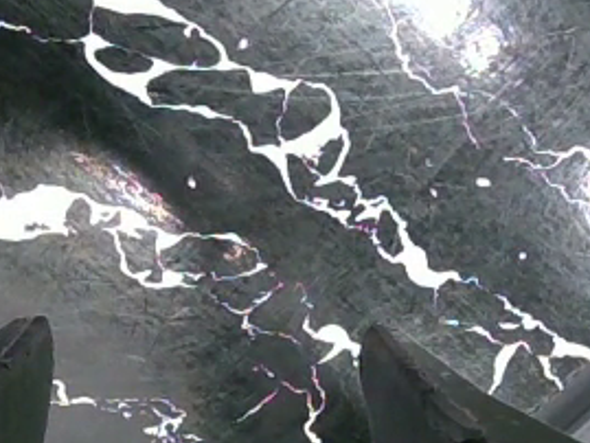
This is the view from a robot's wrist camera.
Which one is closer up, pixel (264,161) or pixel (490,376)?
That's pixel (264,161).
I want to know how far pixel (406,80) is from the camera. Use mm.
It's 235 mm away.
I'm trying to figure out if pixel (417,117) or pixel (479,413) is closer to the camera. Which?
The nearer one is pixel (479,413).
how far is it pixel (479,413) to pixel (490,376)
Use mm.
Straight line: 188 mm.
